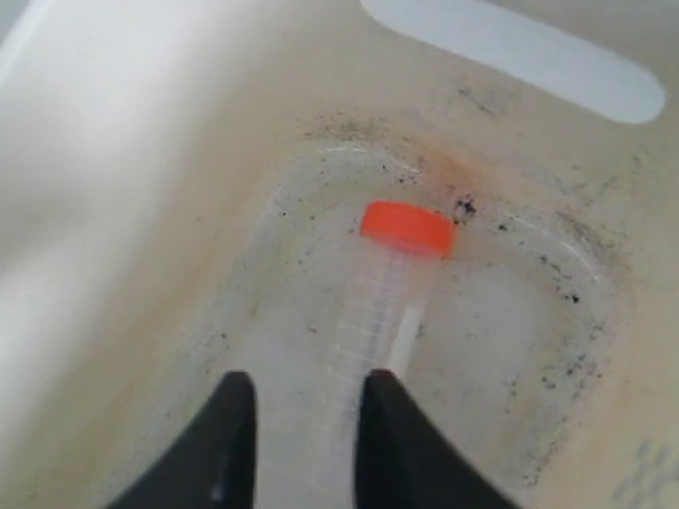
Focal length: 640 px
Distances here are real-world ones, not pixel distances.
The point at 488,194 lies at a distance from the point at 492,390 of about 7.4cm.
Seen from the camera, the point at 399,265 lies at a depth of 25.2cm.
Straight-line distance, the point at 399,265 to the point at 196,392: 9.5cm.
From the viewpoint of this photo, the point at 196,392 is 25.2cm away.
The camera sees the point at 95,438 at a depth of 24.2cm.
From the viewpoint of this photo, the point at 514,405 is 24.0cm away.
